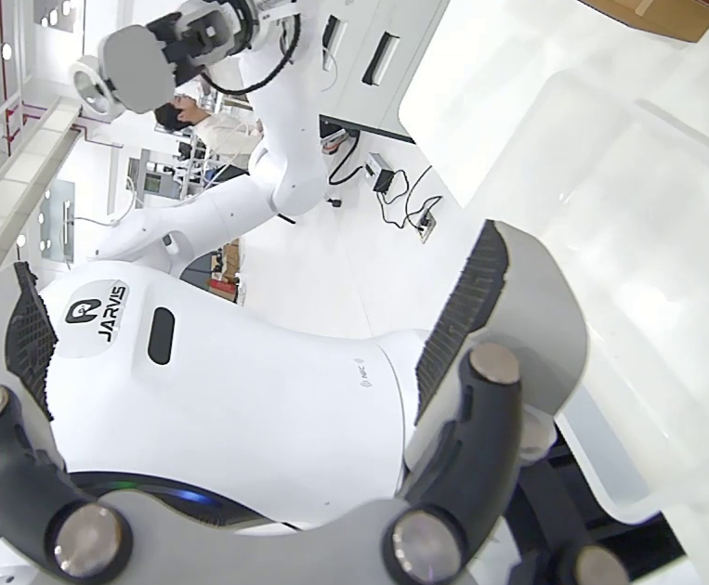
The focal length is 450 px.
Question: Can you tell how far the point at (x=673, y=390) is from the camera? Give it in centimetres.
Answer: approximately 38.9 cm

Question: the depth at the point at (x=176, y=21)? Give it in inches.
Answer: approximately 11.6 in

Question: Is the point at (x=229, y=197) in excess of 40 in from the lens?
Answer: nope

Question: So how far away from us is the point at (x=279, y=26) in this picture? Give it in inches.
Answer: approximately 16.1 in

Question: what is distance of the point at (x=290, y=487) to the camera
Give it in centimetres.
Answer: approximately 42.6 cm

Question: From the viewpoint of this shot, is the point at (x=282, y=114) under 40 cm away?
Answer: nope

